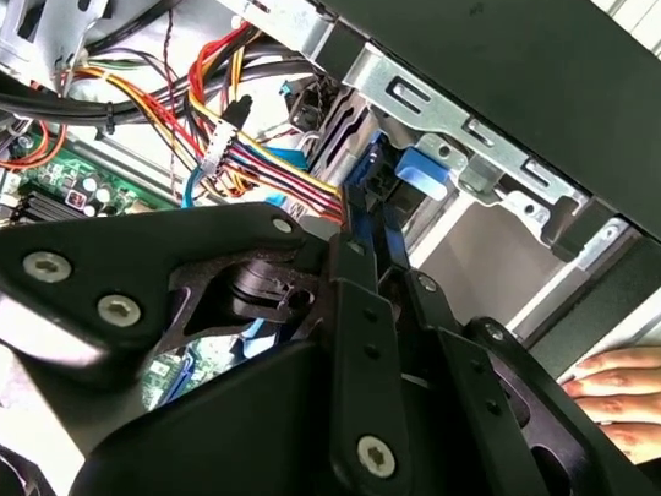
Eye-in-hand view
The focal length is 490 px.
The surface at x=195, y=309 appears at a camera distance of 0.103 m.
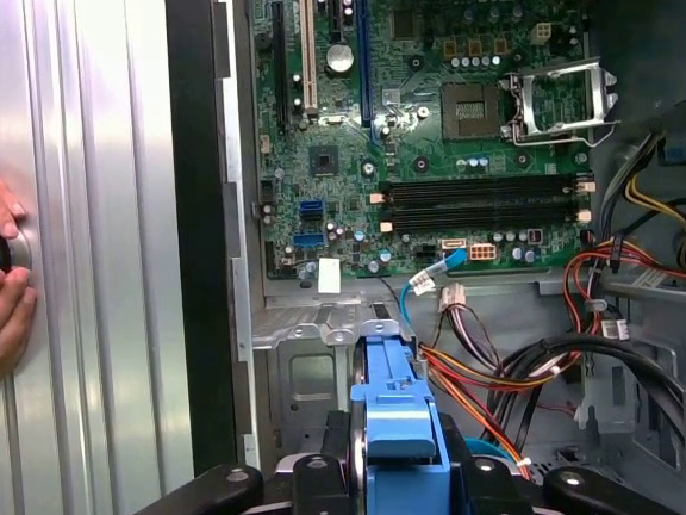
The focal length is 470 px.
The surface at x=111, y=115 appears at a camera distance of 0.372 m.
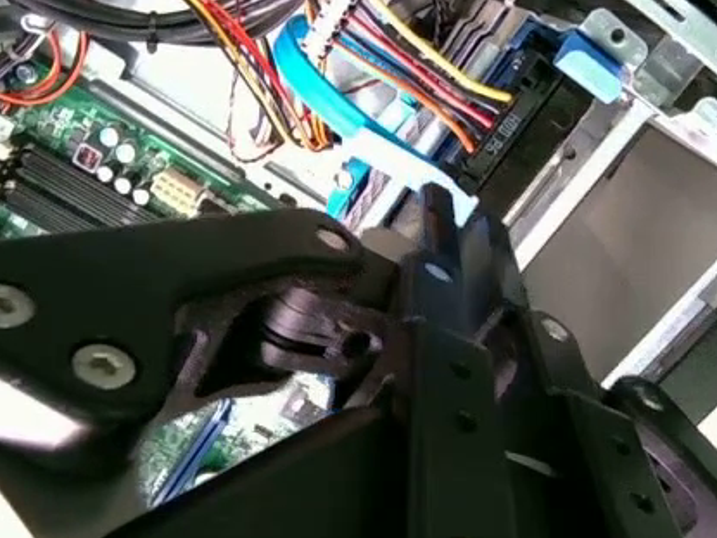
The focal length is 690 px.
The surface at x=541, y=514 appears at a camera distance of 0.084 m.
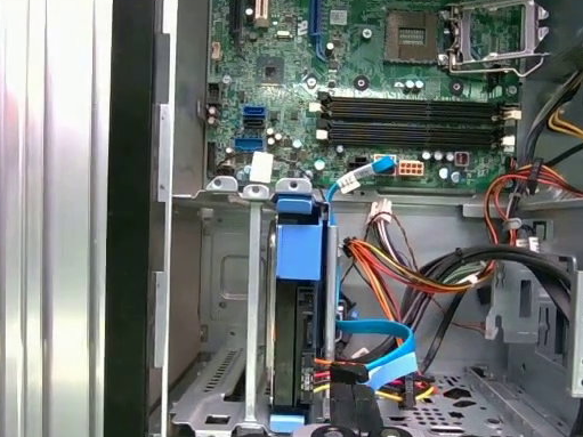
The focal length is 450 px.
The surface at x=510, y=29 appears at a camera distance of 0.351 m.
